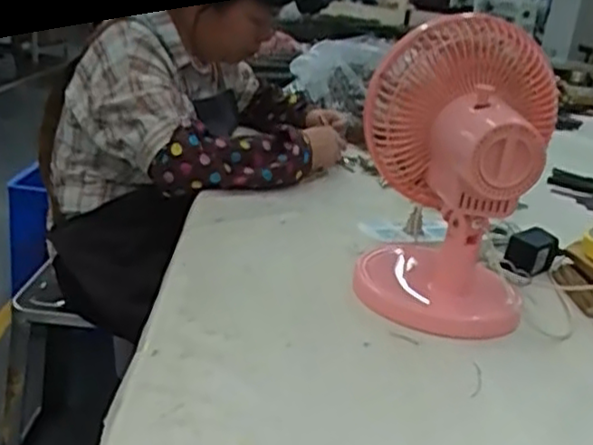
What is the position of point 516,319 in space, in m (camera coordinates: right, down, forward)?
(0.248, 0.109, 0.783)

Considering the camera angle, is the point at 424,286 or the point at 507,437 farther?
the point at 424,286

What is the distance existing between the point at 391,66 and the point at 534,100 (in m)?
0.17

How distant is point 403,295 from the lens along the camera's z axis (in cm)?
79.7

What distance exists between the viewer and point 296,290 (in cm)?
76.4

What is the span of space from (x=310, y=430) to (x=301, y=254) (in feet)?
1.18

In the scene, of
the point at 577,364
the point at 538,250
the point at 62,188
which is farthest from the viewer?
the point at 62,188

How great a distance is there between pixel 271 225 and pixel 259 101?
2.452 feet

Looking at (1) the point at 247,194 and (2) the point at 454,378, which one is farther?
(1) the point at 247,194

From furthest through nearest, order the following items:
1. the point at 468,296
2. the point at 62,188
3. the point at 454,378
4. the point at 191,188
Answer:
the point at 62,188 > the point at 191,188 > the point at 468,296 > the point at 454,378

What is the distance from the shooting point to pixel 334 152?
128.9cm

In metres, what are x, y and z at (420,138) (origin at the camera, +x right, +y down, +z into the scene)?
(0.139, -0.094, 0.780)

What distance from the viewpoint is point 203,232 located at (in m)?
0.90

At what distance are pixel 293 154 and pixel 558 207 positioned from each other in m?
0.59

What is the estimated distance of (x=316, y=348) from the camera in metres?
0.68

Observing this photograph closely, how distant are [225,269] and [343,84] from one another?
111.6cm

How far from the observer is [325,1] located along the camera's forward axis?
123.1 cm

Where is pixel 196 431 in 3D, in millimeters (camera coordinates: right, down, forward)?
(-74, 154, 514)

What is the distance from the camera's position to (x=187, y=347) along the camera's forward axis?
61.1 cm

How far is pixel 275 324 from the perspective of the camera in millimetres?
697

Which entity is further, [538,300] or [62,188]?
[62,188]

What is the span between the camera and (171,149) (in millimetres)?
1111

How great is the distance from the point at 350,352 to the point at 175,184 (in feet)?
1.77
